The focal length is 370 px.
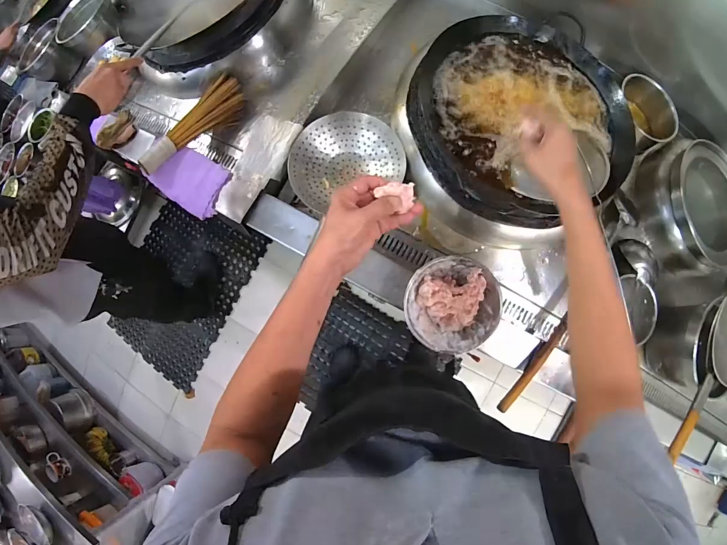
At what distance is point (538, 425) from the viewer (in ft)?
4.248

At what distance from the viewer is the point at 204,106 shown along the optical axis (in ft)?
2.364

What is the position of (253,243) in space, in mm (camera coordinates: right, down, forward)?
(-451, -120, 1470)

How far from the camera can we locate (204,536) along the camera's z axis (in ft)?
0.641

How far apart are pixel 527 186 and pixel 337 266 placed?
36.4 centimetres

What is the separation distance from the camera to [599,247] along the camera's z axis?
14.86 inches

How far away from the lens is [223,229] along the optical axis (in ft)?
4.730

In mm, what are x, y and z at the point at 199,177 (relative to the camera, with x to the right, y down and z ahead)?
(-352, -202, 715)

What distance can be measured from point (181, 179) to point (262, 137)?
0.201 m

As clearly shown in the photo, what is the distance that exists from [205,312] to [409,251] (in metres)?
0.997

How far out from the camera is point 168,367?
141.0 cm

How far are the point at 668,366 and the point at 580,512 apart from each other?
0.668 meters

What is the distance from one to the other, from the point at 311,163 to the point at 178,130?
322 millimetres

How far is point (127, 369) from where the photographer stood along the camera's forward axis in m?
1.403

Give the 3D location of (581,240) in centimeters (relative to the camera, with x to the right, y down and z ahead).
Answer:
(26.1, -3.8, 38.6)

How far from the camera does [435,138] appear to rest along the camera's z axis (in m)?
0.639

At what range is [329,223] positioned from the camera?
0.453 metres
